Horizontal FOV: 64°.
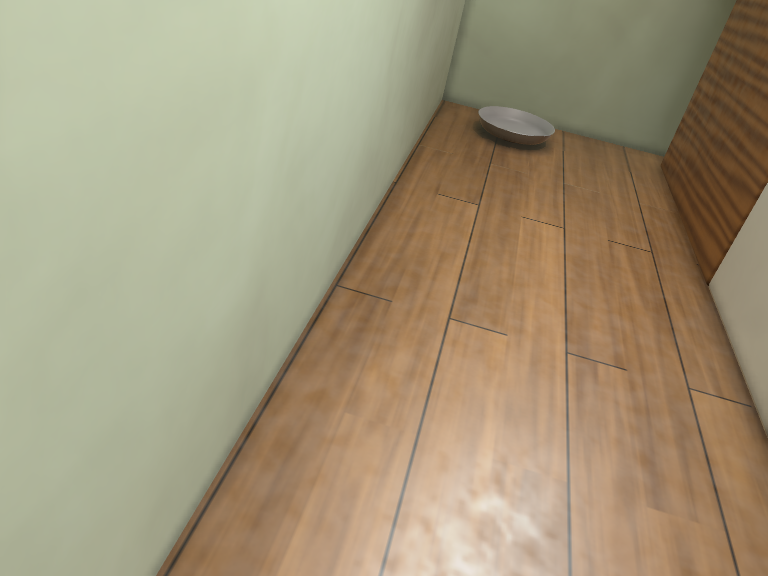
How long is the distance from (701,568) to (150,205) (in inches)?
33.97

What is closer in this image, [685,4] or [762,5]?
[762,5]

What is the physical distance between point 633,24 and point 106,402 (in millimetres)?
2257

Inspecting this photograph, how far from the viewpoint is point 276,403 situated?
38.25 inches

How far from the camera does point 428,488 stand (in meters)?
0.890

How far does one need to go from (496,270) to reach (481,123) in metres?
0.943

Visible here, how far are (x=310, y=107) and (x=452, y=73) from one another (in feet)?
5.790

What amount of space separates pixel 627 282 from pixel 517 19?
1.228m

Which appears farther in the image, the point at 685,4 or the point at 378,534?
the point at 685,4

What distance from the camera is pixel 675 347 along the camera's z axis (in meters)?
1.306

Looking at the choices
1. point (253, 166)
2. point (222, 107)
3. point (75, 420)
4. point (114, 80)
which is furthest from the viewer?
point (253, 166)

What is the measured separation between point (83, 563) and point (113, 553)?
5.7 cm

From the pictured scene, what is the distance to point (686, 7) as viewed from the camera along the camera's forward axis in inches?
83.16

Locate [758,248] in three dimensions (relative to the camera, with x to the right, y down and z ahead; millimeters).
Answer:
(811, -86, 1338)

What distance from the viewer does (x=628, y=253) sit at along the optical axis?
1.634m

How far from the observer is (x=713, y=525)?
0.929 meters

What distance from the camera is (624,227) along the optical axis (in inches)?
69.57

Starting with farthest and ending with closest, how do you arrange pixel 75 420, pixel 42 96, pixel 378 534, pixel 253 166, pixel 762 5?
pixel 762 5 → pixel 378 534 → pixel 253 166 → pixel 75 420 → pixel 42 96

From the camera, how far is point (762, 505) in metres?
0.980

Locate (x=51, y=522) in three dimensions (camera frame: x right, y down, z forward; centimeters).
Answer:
(-24.5, 17.3, 45.5)

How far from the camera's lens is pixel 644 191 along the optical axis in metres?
2.033

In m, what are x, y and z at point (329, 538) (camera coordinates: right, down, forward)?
(-0.070, 0.323, 0.796)
